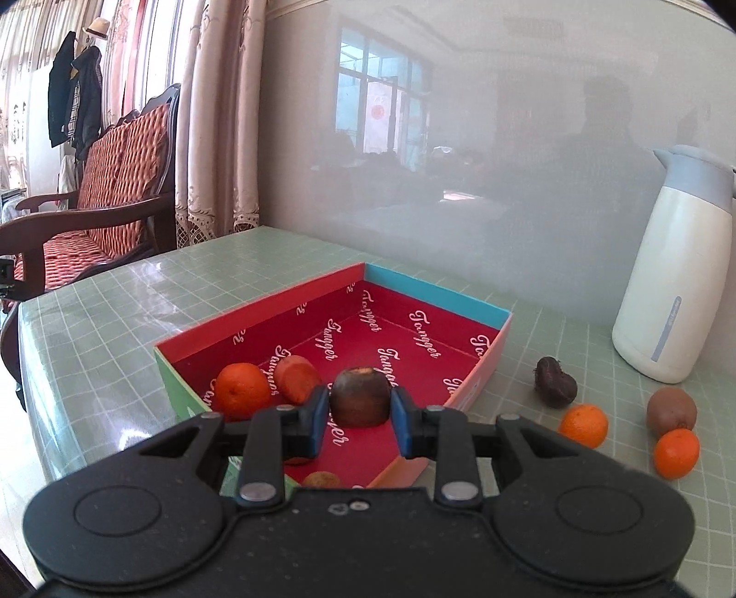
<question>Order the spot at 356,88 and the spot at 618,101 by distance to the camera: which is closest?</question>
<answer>spot at 618,101</answer>
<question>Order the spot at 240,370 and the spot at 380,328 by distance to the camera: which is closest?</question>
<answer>spot at 240,370</answer>
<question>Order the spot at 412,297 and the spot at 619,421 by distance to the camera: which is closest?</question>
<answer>spot at 619,421</answer>
